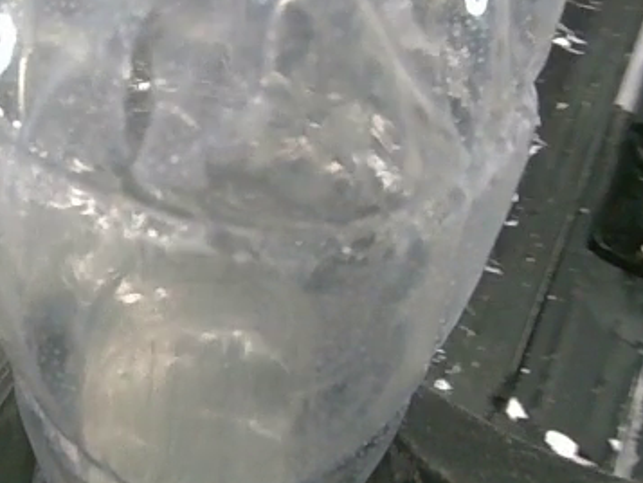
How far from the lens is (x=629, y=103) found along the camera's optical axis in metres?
0.598

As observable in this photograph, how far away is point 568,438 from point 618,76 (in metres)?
0.292

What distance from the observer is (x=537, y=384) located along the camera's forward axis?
1.509 ft

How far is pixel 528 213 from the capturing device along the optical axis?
0.520m

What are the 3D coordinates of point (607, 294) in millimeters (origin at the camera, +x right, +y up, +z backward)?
(170, -32, -505)

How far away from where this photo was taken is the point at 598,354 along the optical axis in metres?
0.481

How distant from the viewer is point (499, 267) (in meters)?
0.492

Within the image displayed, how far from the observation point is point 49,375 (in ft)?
0.199

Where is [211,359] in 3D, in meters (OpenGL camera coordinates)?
(-0.009, -0.009, -0.059)

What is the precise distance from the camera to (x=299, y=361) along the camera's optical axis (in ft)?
0.200

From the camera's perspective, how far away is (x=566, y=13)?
63.0 cm

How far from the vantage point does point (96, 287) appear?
0.191 ft

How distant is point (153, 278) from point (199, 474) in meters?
0.015

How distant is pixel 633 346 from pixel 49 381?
47.6cm

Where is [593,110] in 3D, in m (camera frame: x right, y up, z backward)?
(0.188, 0.092, -0.583)

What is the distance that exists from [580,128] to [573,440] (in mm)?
226

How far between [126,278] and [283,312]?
12mm
